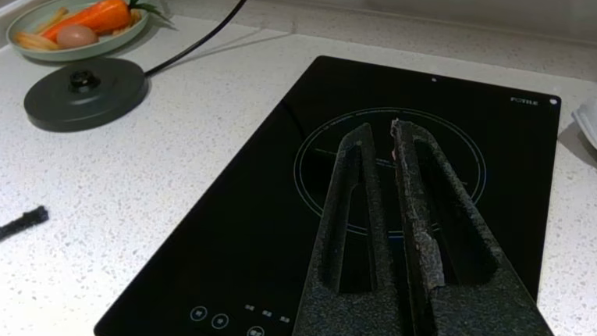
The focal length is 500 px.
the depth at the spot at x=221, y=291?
around 0.416 meters

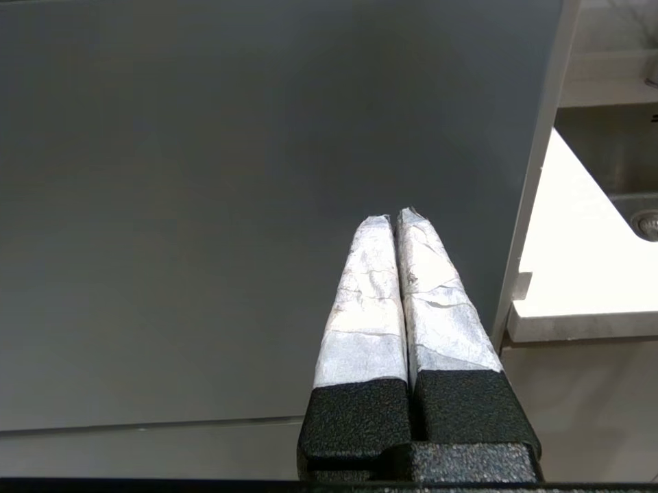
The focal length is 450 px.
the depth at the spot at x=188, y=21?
around 0.191 meters

